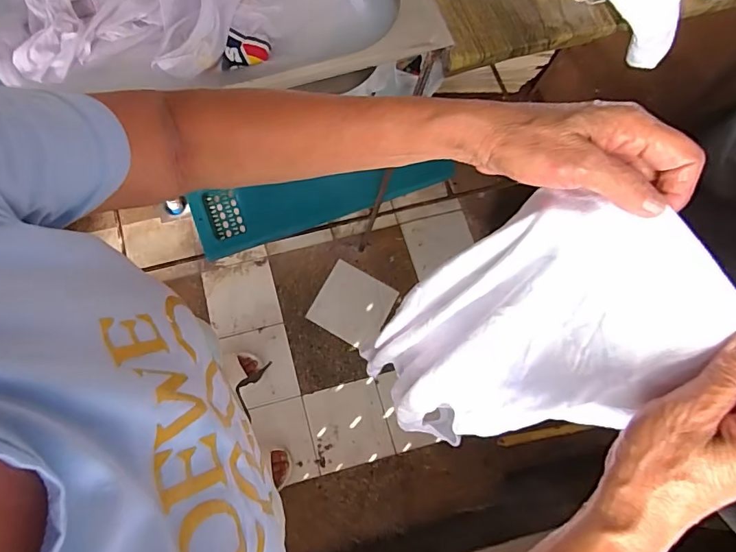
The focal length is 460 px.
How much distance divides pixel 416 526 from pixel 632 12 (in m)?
1.123

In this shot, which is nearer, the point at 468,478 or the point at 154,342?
the point at 154,342

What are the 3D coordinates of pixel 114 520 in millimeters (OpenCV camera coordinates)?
(-89, 85, 156)

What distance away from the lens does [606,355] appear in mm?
329

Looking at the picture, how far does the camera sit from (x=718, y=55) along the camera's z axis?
937 millimetres

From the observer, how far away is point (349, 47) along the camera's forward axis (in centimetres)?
55.6

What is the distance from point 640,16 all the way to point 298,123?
0.541 meters

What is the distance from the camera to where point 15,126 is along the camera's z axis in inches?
7.73

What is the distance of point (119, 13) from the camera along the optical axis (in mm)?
518

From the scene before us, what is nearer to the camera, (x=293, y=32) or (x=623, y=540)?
(x=623, y=540)

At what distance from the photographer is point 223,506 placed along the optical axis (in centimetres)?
21.7

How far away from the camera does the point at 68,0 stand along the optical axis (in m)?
0.508

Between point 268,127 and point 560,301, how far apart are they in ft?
0.793

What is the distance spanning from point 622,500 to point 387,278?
3.542 ft

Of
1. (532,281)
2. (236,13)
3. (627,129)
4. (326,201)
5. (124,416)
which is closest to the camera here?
(124,416)

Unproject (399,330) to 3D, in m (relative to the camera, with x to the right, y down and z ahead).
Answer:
(0.041, 0.080, 0.718)

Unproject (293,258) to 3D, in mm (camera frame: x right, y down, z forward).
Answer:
(-225, -52, 1325)

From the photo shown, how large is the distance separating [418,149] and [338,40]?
33.9cm

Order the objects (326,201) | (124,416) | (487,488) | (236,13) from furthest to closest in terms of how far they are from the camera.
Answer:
(487,488) > (326,201) > (236,13) > (124,416)

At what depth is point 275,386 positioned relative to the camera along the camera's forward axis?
1.231 meters

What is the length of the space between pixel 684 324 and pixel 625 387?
50mm

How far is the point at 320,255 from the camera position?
134.1cm

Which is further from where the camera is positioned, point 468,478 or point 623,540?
point 468,478
